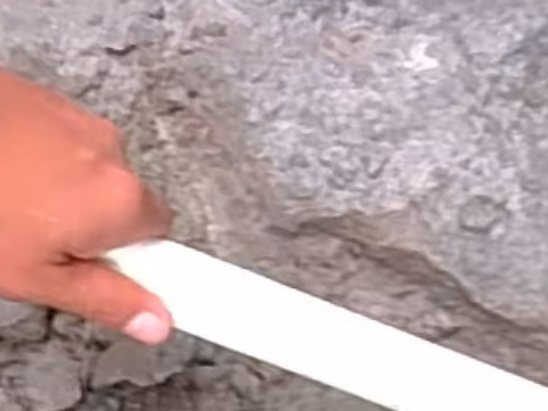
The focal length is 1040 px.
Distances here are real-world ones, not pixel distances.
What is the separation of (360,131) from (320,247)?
6.7cm

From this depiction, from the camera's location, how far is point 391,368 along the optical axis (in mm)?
442

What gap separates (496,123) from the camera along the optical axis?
56.8 cm

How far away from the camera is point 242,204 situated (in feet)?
1.886

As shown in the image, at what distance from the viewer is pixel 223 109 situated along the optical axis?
0.598 metres

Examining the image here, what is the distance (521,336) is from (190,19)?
0.266m

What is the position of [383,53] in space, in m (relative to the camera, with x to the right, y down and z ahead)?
(0.062, -0.087, 0.609)

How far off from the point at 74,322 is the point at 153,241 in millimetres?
137

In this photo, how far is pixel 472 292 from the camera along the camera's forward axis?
529mm

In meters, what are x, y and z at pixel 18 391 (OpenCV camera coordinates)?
(-0.127, 0.092, 0.506)

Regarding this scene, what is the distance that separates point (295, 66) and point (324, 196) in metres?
0.088

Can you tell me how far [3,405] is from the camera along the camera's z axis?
0.507m

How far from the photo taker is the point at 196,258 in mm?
424

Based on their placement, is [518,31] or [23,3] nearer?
[518,31]

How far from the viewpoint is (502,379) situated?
0.458m

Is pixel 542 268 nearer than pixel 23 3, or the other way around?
pixel 542 268

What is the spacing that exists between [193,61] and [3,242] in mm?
280

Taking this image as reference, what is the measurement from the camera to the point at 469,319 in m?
0.543

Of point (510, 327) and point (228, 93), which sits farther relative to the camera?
point (228, 93)

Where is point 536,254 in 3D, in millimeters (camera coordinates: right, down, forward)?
(131, 25, 532)

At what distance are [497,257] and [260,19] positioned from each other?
7.99 inches
